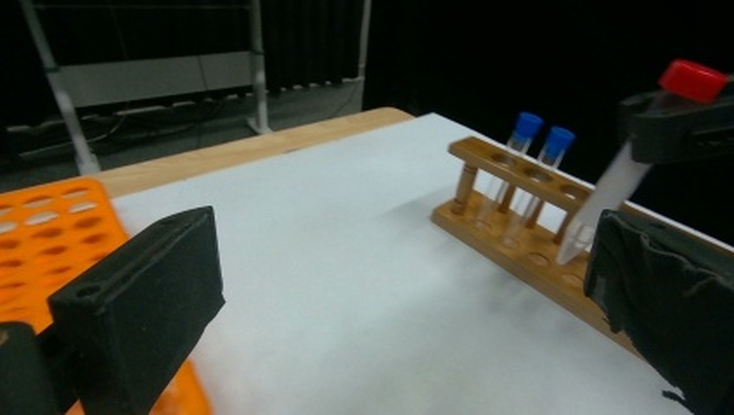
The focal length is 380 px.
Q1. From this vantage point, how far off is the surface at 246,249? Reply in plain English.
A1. The depth of the surface at 246,249 is 317mm.

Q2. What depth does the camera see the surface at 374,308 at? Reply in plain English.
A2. In this image, the depth of the surface at 374,308 is roughly 279mm.

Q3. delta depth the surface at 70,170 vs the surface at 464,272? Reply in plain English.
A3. Measured from the camera, the surface at 70,170 sits behind the surface at 464,272 by 1146mm.

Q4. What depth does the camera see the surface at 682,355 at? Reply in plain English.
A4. In camera coordinates, the surface at 682,355 has a depth of 65mm.

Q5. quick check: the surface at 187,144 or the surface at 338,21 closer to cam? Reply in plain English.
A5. From the camera's viewpoint, the closer of the surface at 187,144 and the surface at 338,21 is the surface at 187,144.

